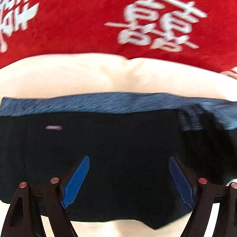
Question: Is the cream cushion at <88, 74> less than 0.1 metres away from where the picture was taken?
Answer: No.

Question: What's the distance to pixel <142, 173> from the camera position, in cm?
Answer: 17.5 centimetres or so.

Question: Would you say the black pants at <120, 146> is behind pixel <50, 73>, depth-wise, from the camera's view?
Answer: No.

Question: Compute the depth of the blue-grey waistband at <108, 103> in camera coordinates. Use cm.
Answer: About 21.7 centimetres.

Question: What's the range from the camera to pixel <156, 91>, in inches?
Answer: 9.5 inches.

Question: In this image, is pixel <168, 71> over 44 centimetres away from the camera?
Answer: No.

